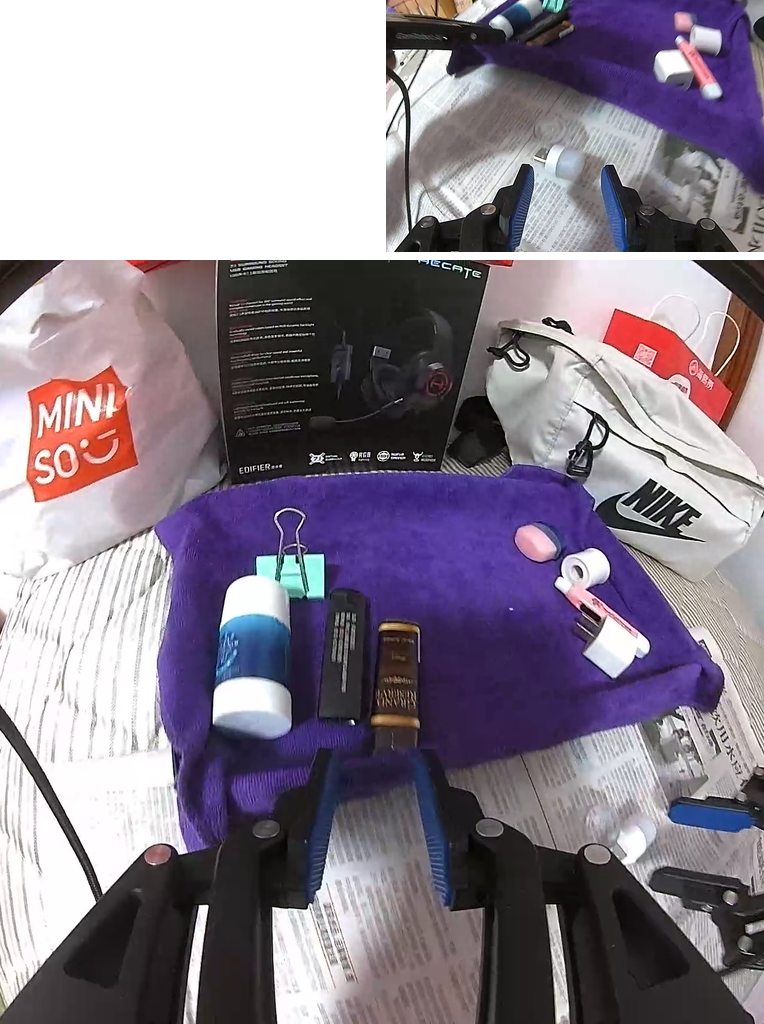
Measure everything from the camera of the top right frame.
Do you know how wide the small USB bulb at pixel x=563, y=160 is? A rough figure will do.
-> 21 mm.
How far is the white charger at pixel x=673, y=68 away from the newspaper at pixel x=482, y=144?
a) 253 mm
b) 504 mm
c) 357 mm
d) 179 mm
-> d
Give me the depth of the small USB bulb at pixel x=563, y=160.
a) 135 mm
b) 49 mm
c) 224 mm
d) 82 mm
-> a
